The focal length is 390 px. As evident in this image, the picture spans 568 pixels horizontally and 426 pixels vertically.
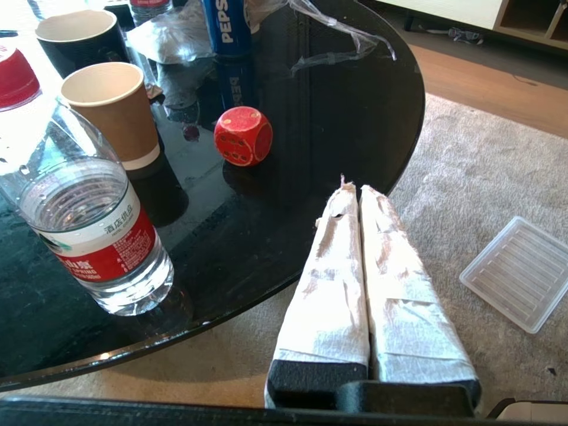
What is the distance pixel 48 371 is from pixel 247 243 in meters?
0.186

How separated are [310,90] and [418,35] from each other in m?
1.337

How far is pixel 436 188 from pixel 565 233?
33.6 cm

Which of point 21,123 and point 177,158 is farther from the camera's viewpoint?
point 177,158

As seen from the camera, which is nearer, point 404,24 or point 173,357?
point 173,357

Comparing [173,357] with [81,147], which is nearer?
[81,147]

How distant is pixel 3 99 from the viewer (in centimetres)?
18.0

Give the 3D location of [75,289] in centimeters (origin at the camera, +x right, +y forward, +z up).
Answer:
(-18.4, 35.5, -6.8)

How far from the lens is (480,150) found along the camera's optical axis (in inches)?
43.57

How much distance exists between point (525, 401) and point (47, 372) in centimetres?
50.4

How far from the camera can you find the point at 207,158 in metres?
0.466

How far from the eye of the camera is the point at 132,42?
1.912 ft

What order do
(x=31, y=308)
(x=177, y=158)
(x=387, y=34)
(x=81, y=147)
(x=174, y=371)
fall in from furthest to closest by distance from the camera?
(x=174, y=371) → (x=387, y=34) → (x=177, y=158) → (x=31, y=308) → (x=81, y=147)

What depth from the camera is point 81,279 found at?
11.03 inches

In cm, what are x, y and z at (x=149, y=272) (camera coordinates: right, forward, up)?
(-10.2, 30.4, -4.6)

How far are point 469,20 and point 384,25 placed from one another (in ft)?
3.311

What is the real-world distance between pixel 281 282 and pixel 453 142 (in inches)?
38.91

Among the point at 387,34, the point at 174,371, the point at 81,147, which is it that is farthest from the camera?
the point at 174,371

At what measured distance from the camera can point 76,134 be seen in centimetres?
21.9

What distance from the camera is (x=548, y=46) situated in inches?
54.19

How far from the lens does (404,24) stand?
1.661m

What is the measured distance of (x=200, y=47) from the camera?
2.049 feet

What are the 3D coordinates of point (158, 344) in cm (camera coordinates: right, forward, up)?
(-10.0, 31.7, -10.6)
